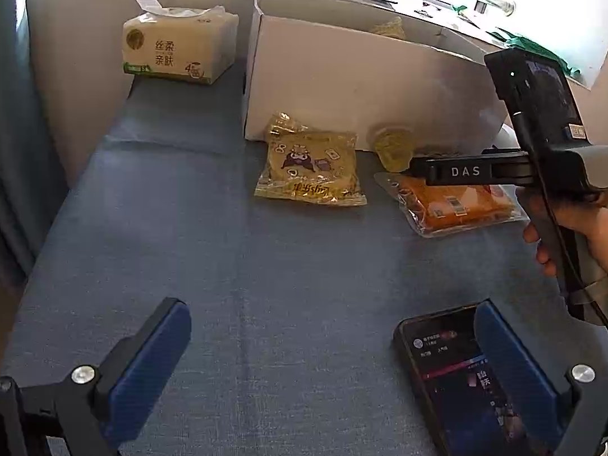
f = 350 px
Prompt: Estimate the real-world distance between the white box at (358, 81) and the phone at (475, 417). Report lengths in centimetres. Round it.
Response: About 27 centimetres, straight-line.

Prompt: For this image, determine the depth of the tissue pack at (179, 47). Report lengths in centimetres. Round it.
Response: Close to 36 centimetres.

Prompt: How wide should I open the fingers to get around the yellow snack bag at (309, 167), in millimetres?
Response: It measures about 75 millimetres.

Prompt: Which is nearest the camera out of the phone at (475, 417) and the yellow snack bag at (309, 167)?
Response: the phone

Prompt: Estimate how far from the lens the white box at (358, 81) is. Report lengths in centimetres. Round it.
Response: About 30 centimetres.

